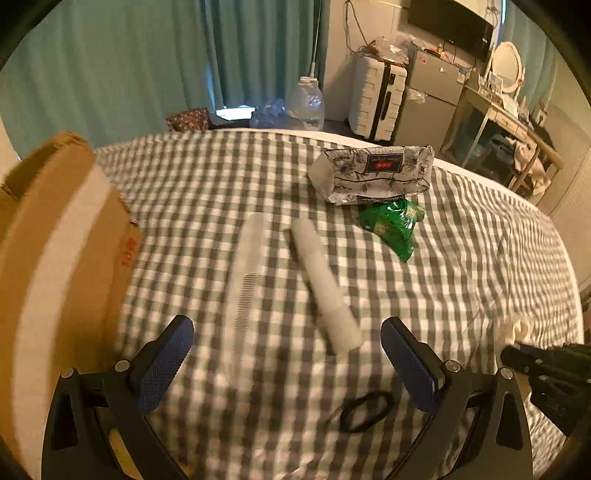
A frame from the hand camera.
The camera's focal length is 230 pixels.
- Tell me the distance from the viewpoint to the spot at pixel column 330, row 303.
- 17.5 centimeters
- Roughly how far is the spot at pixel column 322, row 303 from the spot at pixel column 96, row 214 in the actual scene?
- 20.1 centimeters
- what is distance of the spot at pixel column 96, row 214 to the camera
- 13.1 centimeters
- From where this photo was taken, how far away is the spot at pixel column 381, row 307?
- 17.8 centimeters
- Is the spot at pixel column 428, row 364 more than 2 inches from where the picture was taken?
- Yes
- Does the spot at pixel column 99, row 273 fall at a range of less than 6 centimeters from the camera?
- No
